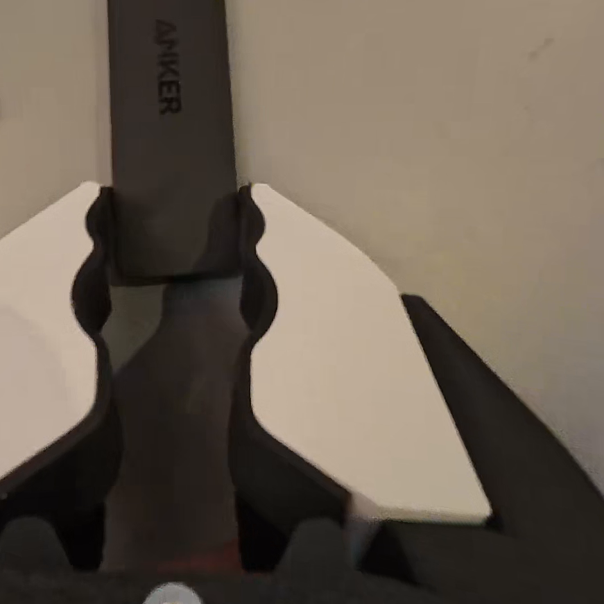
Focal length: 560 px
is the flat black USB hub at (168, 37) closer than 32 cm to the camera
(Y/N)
Y
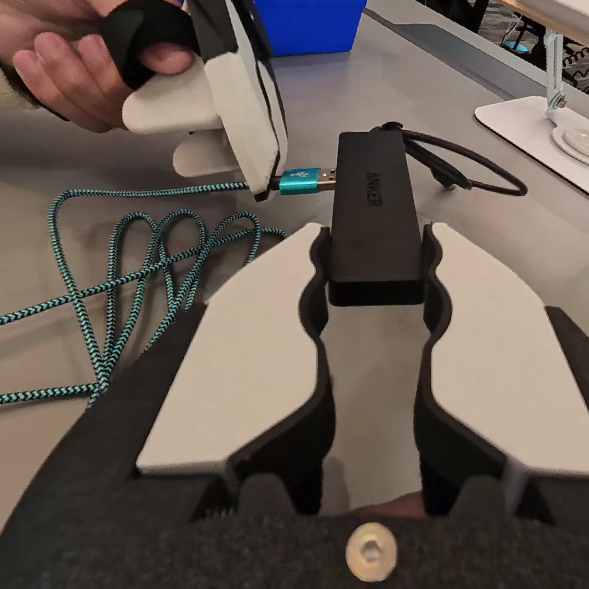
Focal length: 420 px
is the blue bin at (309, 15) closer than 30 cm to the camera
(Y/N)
N
